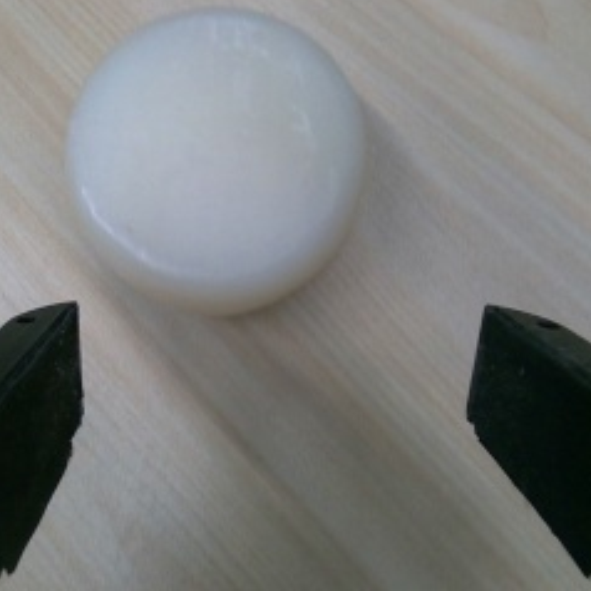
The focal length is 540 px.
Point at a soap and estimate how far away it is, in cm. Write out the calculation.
Pixel: (217, 157)
Endpoints: (68, 162), (363, 162)
Apparent span = 363 - 68 = 295 px
True span ~ 6.1 cm
Distance = focal length * true span / apparent span = 540 * 6.1 / 295 = 11.2 cm
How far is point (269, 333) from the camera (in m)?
0.14
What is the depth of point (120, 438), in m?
0.14
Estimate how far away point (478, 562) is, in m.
0.13
